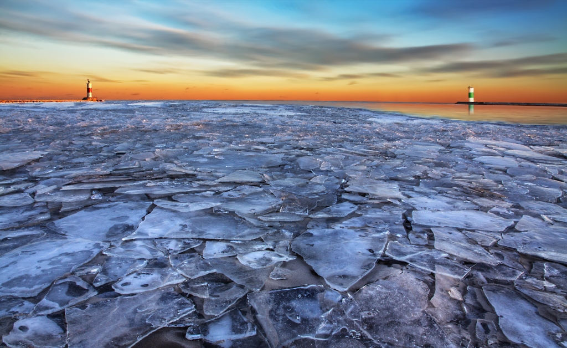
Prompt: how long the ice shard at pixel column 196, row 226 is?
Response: Approximately 2.2 feet.

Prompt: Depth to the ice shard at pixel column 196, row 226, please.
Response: It's roughly 6.2 feet from the lens.

